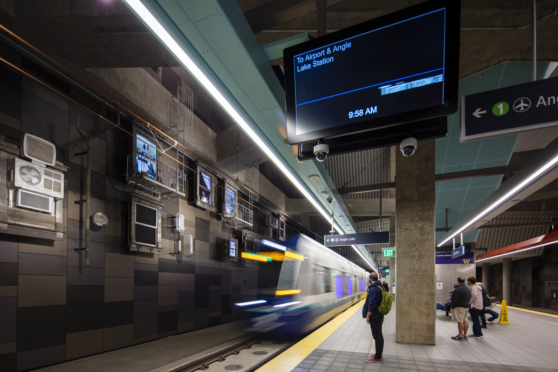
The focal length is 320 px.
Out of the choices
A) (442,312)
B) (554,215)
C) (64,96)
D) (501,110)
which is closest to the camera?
(501,110)

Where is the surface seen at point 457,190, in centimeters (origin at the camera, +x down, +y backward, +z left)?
(20, -1330, -734)

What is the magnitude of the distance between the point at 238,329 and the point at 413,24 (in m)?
9.94

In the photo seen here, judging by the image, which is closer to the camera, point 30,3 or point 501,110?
point 501,110

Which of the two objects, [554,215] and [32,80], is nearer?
[32,80]

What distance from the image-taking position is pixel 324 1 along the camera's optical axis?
11.5 feet

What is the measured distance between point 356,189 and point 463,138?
725cm

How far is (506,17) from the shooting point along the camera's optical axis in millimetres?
5008

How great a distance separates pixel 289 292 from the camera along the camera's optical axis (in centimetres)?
730

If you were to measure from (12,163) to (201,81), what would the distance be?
420 cm

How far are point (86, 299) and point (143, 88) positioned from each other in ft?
16.4

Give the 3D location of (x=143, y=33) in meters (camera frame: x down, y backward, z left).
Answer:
(-2.51, -5.32, 2.23)

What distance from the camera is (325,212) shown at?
10.1 metres

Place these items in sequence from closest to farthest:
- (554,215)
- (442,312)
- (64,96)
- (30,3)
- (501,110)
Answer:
1. (501,110)
2. (30,3)
3. (64,96)
4. (442,312)
5. (554,215)

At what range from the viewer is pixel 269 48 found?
3734 mm

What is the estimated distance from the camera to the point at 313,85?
3.11 m

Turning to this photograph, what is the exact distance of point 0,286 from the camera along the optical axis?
5117 mm

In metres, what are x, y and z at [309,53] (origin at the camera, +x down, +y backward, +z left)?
(-1.29, -3.15, -0.29)

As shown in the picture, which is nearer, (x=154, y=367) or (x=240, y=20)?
(x=240, y=20)

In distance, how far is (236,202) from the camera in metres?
13.4

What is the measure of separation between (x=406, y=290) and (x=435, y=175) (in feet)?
9.65

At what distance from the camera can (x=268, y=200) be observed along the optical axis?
15930mm

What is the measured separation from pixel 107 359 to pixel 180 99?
291 inches
